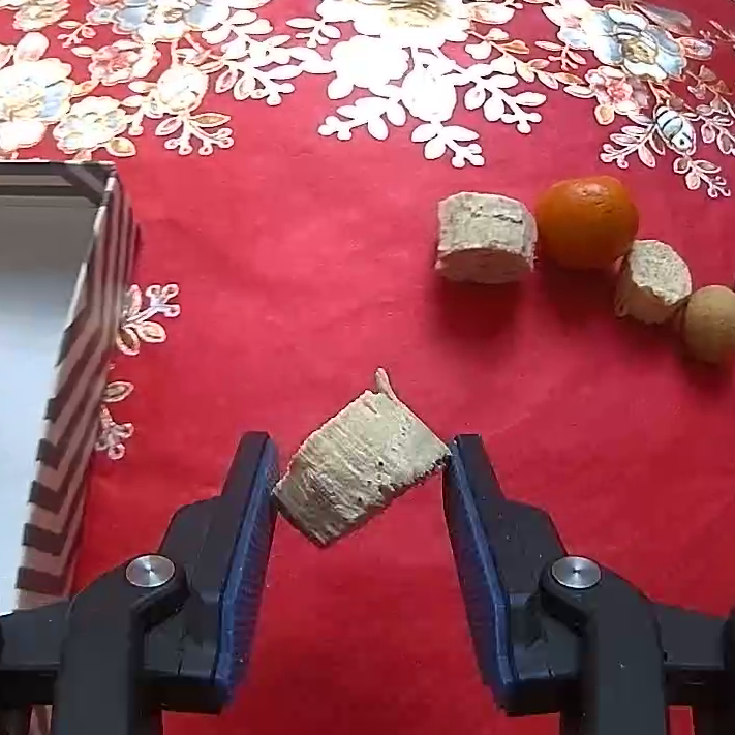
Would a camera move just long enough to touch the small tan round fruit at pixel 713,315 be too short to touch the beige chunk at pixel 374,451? no
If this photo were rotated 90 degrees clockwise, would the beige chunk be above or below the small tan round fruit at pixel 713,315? above
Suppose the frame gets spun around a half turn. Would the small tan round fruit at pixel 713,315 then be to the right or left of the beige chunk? left
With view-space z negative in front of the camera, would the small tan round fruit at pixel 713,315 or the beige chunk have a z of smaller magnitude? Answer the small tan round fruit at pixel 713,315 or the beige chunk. the beige chunk
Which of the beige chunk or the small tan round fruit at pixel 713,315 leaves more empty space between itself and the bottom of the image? the small tan round fruit
